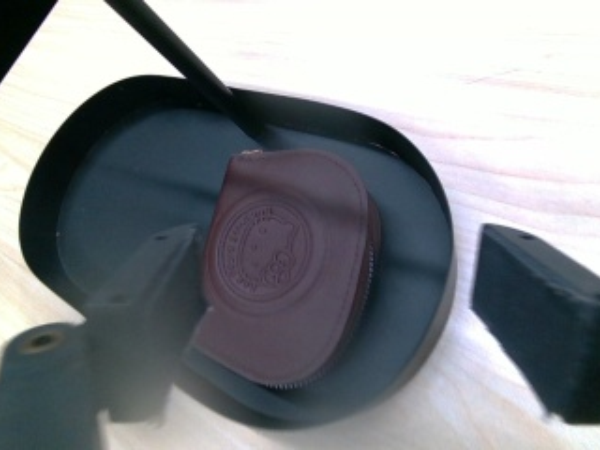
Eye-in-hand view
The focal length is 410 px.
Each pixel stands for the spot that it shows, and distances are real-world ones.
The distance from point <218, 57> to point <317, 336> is twenty-three centimetres.
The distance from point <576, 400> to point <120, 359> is eight centimetres.
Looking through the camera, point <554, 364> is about seven centimetres away.
